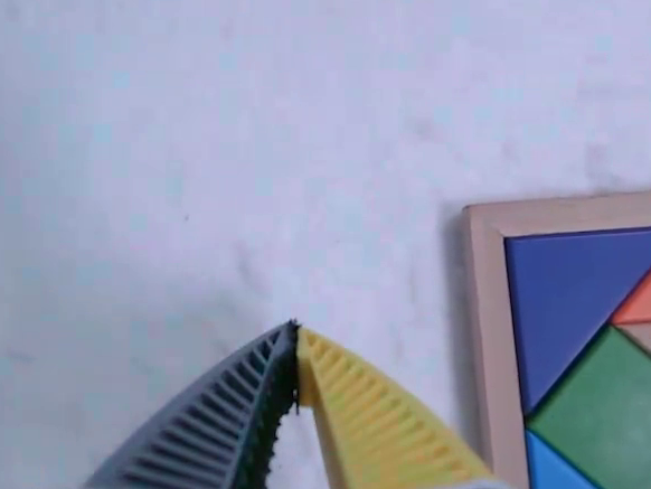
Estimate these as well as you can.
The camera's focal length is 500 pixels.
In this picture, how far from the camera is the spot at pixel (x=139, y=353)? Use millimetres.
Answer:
150 millimetres
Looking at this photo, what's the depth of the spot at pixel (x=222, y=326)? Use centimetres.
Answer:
15.0 centimetres
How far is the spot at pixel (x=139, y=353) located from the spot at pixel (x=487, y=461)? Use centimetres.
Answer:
10.4 centimetres
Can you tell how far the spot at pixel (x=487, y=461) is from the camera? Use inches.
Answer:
5.5 inches
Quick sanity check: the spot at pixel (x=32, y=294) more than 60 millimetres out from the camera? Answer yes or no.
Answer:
yes
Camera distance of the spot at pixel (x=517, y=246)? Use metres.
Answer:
0.141 metres
